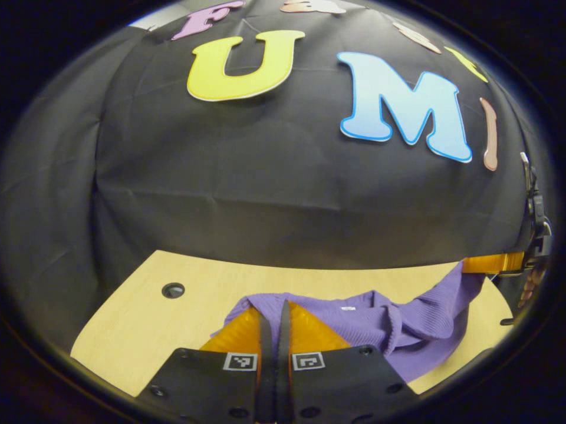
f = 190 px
<question>How much further from the lens than the black cloth wall @ x=275, y=194 is pixel x=144, y=225? A rough figure will do. Reply in plain English.</question>
<answer>The extra depth of pixel x=144, y=225 over the black cloth wall @ x=275, y=194 is 10 cm.</answer>
<question>Judging from the image, how far is the light wooden table @ x=163, y=330 from the black cloth wall @ x=275, y=194? A rough figure will do. Reply in plain English.</question>
<answer>The direct distance between the light wooden table @ x=163, y=330 and the black cloth wall @ x=275, y=194 works out to 43 cm.</answer>
<question>The light wooden table @ x=163, y=330 is how far from the camera? A rough figure will do. Reply in plain English.</question>
<answer>In this image, the depth of the light wooden table @ x=163, y=330 is roughly 23 cm.</answer>
